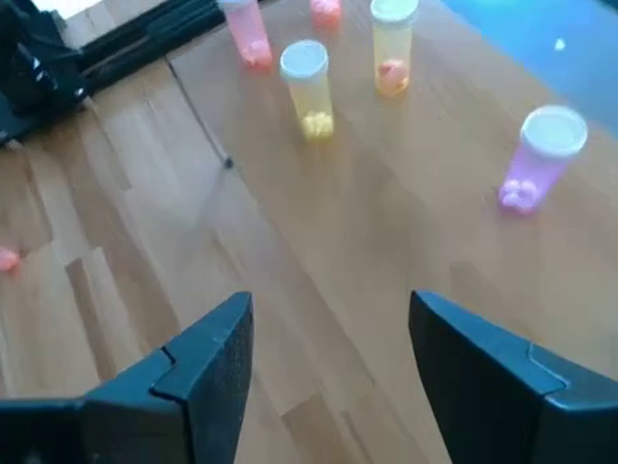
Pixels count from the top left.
### fingertips to the pink bottle at (x=554, y=132), forward component along the approach axis only?
1. 10 cm
2. 6 cm
1.

### How far is the pink bottle at (x=554, y=132) laterally from where the fingertips are?
1. left by 10 cm
2. right by 10 cm
2.

### hand lined up w/ the white cap at (x=304, y=61) to within 3 cm?
1. Yes
2. No
2.

